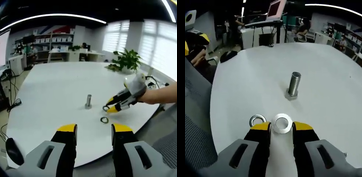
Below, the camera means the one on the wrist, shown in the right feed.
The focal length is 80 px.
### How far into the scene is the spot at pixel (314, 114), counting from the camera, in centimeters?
15.6 centimeters

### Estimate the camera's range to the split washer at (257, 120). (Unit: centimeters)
15.3 centimeters

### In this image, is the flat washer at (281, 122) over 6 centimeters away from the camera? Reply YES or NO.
YES

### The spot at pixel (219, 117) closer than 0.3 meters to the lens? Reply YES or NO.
YES

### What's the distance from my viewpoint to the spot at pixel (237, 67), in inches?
11.5 inches

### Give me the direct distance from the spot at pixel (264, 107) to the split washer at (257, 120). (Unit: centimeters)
3.3 centimeters

